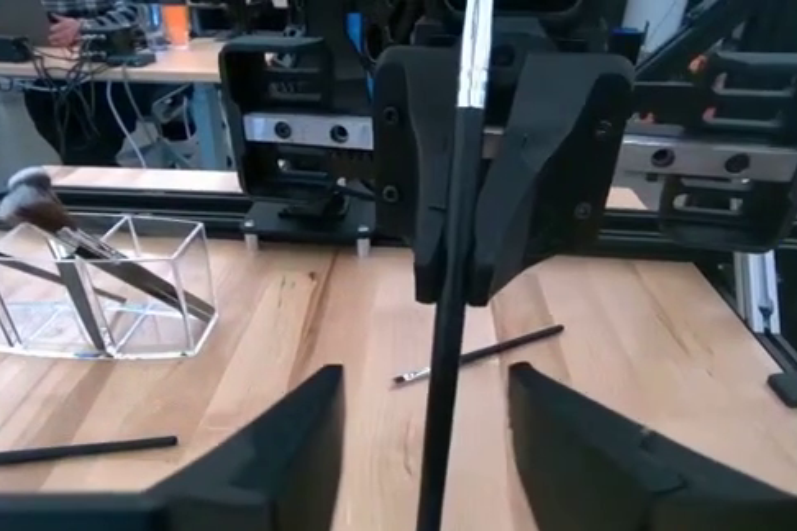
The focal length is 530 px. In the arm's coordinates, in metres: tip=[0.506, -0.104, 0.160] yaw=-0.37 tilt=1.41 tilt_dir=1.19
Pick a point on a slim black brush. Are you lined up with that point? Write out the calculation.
Slim black brush: pixel (455, 282)
Spot straight below the gripper: (428, 392)
Gap right in the picture ≈ 0.005 m
Gap up in the picture ≈ 0.005 m
Picture right, in the arm's axes = (cos(yaw), sin(yaw)) = (cos(-0.37), sin(-0.37)) = (0.932, -0.362)
Picture up, in the arm's axes = (-sin(yaw), cos(yaw)) = (0.362, 0.932)
Move = gap right * picture right + gap up * picture up = 0.005 * (0.932, -0.362) + 0.005 * (0.362, 0.932) = (0.006, 0.003) m
Target = tip + move = (0.506, -0.104) + (0.006, 0.003) = (0.512, -0.101) m
Length of the move = sqrt(0.006^2 + 0.003^2) = 0.007 m
Lined up (within 0.02 m)? 0.007 < 0.02, so yes
